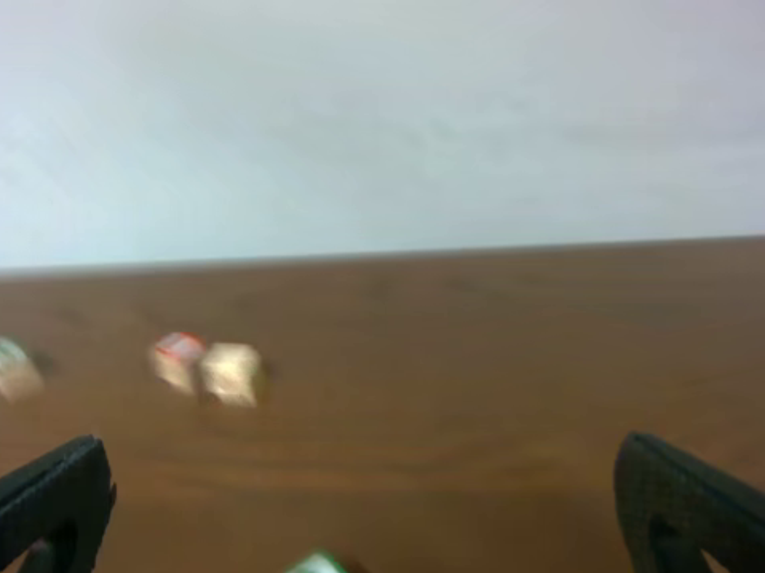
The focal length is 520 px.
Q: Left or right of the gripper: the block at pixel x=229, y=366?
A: left
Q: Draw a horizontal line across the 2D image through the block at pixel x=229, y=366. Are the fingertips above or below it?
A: below
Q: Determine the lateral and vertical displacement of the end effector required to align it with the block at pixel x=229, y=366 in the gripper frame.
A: 3.8 inches left; 5.9 inches down
